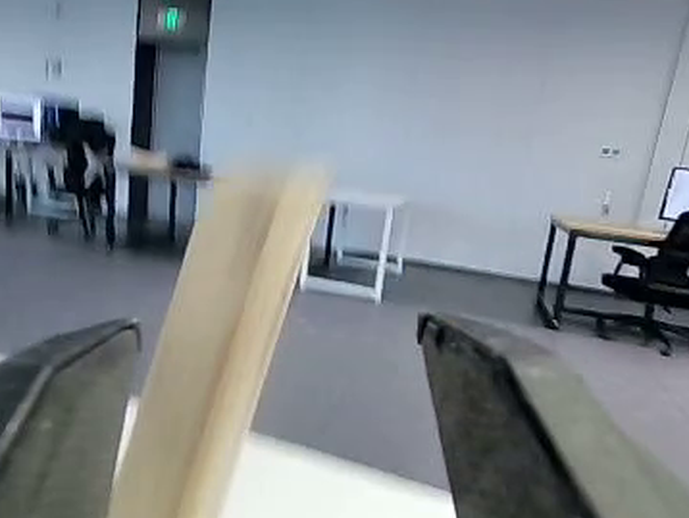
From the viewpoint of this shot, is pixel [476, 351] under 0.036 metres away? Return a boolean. False
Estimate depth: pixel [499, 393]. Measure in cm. About 7.2 centimetres.
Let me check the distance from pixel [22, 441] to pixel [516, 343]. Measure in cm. About 6.1 centimetres, straight-line.
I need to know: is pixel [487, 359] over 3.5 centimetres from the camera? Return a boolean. True
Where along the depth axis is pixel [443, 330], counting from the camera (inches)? I'd estimate 3.6 inches.
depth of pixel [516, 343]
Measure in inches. 3.1 inches from the camera.
